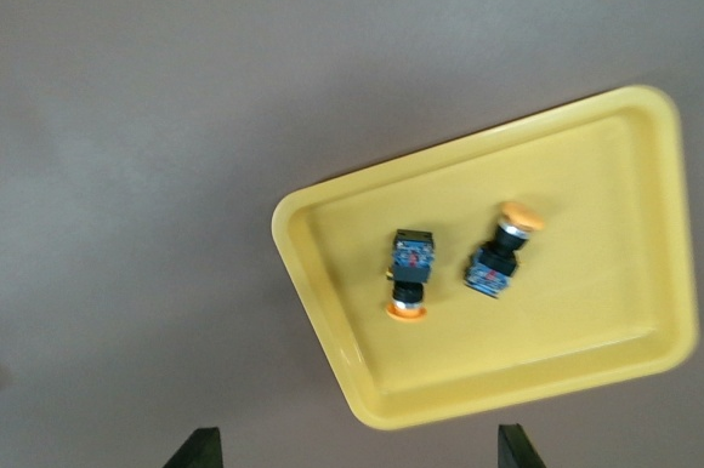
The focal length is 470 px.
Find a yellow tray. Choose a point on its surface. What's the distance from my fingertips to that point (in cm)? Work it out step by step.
Where the fingertips would meet: at (360, 433), depth ≈ 16.4 cm
Yellow tray: at (597, 309), depth ≈ 44.6 cm
Ahead = object depth - fingertip depth = 44.6 - 16.4 = 28.2 cm
Right of the fingertips ≈ 20.7 cm
Down from the fingertips ≈ -1.5 cm
Straight-line distance = √(ahead² + right² + down²) = √(28.2² + 20.7² + (-1.5)²) = 35.0 cm
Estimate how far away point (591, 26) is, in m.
0.35
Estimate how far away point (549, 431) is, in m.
0.50
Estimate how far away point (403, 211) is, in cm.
42.0
